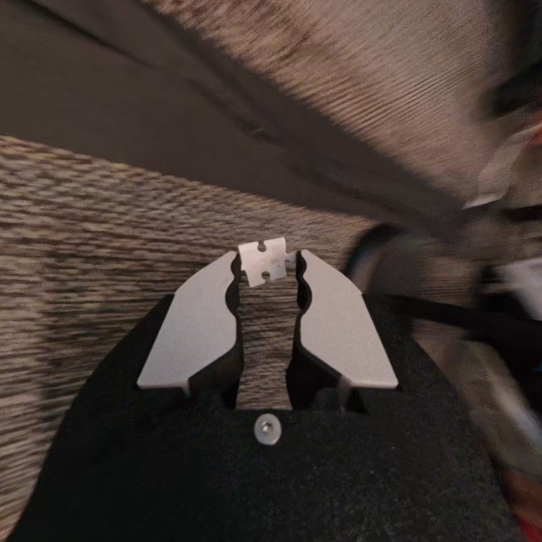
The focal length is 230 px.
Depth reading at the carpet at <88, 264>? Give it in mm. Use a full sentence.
Seen from the camera, the carpet at <88, 264> lies at a depth of 155 mm.
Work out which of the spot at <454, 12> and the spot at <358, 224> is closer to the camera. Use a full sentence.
Between the spot at <358, 224> and the spot at <454, 12>, the nearer to the camera turns out to be the spot at <358, 224>.
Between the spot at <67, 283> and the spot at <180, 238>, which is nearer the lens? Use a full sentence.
Depth-wise, of the spot at <180, 238> and the spot at <67, 283>, the nearer is the spot at <67, 283>.
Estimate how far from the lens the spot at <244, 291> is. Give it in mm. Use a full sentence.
The z-distance from the camera to the spot at <244, 291> is 230 mm.
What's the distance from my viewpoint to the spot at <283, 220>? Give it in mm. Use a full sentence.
Judging by eye, the spot at <283, 220> is 248 mm from the camera.
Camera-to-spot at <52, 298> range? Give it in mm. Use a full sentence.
The camera's distance to the spot at <52, 298> comes out to 146 mm.
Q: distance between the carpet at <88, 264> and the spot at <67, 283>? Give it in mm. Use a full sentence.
The distance from the carpet at <88, 264> to the spot at <67, 283> is 17 mm.
